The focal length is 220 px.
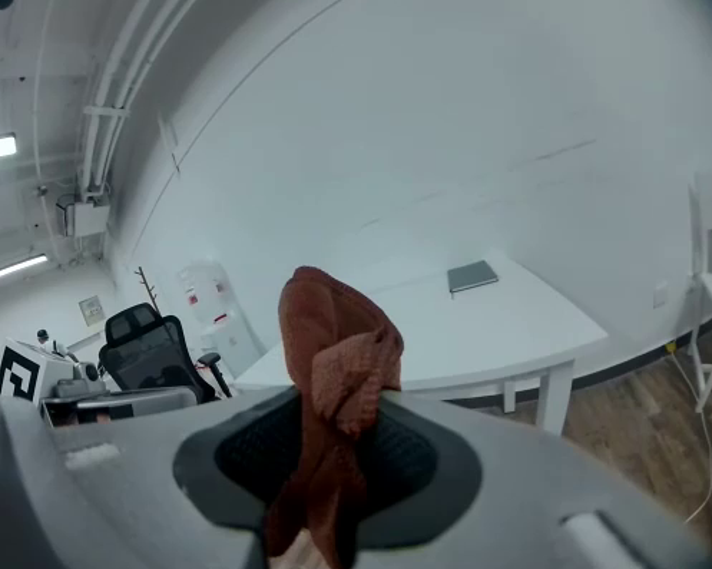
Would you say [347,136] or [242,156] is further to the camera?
[242,156]

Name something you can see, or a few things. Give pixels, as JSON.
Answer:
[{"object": "rust-brown cloth", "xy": [328, 407]}]

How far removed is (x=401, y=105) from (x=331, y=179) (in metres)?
0.448

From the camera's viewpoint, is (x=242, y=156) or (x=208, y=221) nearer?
(x=242, y=156)

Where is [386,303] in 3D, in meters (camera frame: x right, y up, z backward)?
(0.121, -0.074, -0.871)

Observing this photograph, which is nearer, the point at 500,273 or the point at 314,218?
the point at 500,273

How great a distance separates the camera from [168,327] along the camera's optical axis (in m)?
0.998

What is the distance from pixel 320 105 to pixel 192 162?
111.6 cm

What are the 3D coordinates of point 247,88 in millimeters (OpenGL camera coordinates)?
(-602, 1184, -915)

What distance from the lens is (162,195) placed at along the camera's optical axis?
1442mm

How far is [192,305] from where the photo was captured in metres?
1.246

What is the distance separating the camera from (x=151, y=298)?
5.724 feet

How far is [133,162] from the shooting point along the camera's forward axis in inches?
59.24

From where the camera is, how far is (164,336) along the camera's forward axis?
972mm

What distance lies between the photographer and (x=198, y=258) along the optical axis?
1477mm

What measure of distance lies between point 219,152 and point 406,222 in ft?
4.135

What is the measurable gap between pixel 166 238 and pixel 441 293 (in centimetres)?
231.2

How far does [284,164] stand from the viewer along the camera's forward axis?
999 mm
